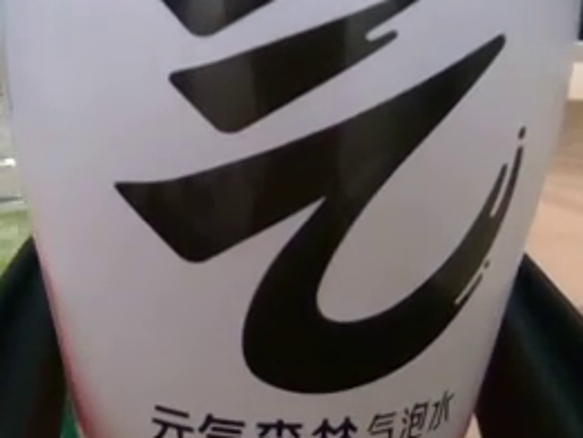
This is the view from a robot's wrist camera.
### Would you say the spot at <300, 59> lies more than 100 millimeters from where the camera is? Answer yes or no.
No.

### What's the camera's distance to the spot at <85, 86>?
67 millimeters.

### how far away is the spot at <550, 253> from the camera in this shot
502 millimeters.

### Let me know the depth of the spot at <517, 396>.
95 millimeters.

